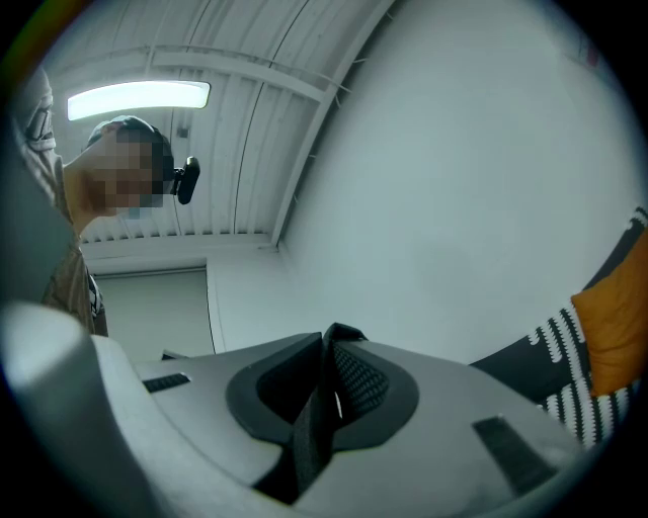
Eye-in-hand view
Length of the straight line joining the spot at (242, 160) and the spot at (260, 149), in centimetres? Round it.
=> About 22 cm.
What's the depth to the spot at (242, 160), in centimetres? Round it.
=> Depth: 133 cm.
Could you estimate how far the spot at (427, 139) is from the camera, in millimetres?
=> 622 mm or so.
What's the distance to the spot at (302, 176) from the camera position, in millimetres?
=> Approximately 1750 mm.
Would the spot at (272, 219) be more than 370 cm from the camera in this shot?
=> no
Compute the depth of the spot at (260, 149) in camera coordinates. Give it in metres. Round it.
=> It's about 1.32 m away.
